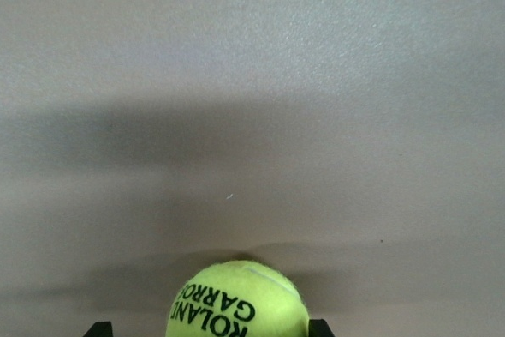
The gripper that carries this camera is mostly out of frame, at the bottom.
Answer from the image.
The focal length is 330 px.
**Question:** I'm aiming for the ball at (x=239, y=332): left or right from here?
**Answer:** right

